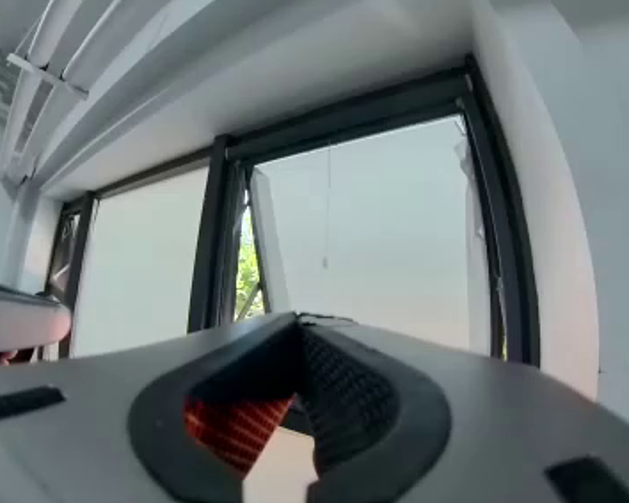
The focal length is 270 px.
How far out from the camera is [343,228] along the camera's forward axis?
917mm

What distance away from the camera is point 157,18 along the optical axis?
56.5cm

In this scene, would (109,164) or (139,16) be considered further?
(109,164)

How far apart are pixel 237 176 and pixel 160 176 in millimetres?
640

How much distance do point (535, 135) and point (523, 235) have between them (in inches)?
9.04

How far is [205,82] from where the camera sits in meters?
0.661

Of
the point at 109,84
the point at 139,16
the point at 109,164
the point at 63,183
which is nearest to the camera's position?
the point at 139,16

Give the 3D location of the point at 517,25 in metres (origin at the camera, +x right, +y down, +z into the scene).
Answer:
(0.339, -0.328, 0.271)

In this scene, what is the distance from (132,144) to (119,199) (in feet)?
2.536

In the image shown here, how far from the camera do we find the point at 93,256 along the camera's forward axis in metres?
1.788

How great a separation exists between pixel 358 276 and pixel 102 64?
4.319 ft

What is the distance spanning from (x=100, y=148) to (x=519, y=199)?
168.8 cm

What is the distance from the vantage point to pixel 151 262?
1350 mm

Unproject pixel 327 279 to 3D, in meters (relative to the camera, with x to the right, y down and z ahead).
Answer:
(0.047, 0.102, 0.981)

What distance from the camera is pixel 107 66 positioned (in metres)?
0.741

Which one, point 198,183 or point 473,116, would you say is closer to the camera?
point 473,116

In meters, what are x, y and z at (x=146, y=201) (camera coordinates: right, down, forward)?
(-0.996, -0.253, 1.408)

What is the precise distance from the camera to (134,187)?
4.769 ft

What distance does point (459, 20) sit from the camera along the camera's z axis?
1.429 feet

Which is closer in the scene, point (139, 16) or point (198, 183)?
point (139, 16)

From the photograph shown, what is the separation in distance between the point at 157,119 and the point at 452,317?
124.5 cm

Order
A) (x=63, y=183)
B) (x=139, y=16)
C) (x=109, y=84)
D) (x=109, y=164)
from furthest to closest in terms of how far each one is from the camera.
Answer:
(x=63, y=183) → (x=109, y=164) → (x=109, y=84) → (x=139, y=16)

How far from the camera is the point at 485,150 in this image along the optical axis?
0.550 metres
